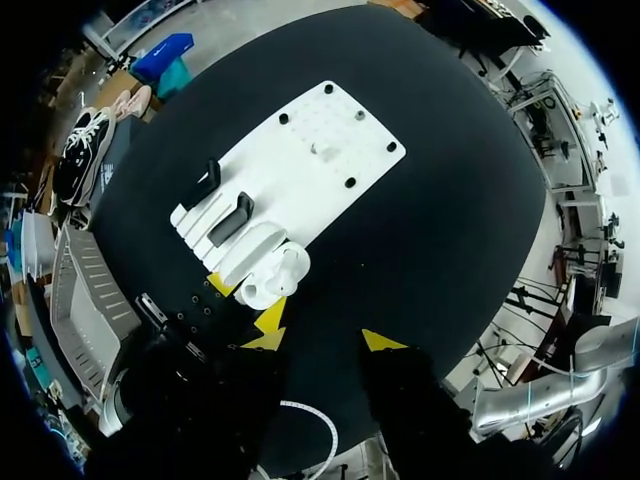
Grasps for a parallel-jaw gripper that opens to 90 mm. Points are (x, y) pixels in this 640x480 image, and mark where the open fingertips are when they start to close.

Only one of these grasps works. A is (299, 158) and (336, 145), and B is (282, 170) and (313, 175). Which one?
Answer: A

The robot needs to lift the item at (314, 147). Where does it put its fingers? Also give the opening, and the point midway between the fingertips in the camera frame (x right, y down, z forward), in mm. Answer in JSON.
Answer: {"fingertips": [[302, 148], [332, 154]], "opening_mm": 37, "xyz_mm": [-9, -121, 236]}

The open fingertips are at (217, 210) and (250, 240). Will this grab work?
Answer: Yes

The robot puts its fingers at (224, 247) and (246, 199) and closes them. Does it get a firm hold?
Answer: No

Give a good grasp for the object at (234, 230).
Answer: [[224, 209], [248, 234]]

